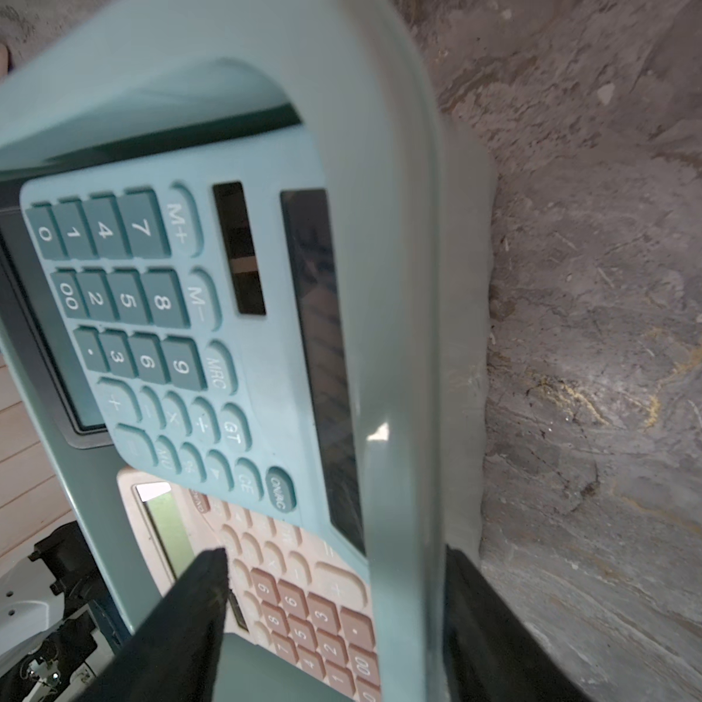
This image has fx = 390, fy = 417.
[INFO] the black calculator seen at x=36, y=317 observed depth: 163 millimetres
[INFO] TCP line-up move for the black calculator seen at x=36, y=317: Left 124 millimetres, up 25 millimetres
